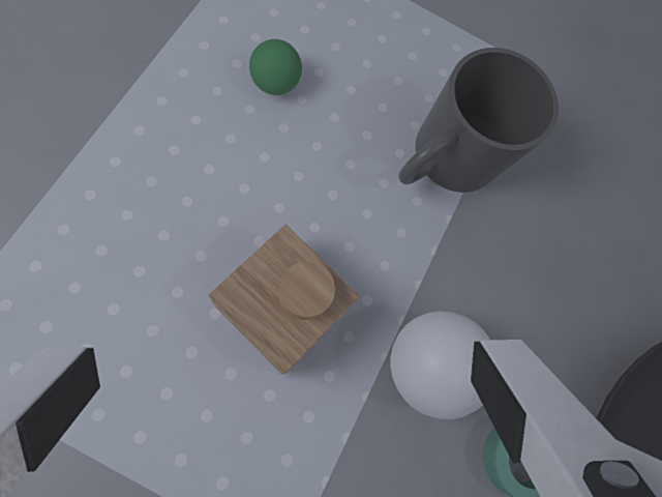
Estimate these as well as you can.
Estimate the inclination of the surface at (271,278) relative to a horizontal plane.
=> 0°.
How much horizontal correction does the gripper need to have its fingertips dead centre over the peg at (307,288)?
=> 51 millimeters.
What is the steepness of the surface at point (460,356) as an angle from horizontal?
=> 8°.
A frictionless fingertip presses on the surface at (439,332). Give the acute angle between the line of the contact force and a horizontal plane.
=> 52°.
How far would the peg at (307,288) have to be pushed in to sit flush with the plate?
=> 16 millimeters.
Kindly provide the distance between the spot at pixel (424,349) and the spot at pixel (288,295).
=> 86 millimeters.
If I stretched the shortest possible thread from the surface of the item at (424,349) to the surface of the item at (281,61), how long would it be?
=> 192 millimeters.
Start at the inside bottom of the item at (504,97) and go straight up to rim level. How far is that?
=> 69 millimeters.
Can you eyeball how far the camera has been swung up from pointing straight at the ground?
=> 18°.
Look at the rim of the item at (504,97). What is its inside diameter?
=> 69 millimeters.
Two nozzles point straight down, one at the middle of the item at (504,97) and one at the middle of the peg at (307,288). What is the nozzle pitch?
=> 181 millimeters.
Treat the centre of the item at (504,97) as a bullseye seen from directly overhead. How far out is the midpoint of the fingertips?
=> 229 millimeters.
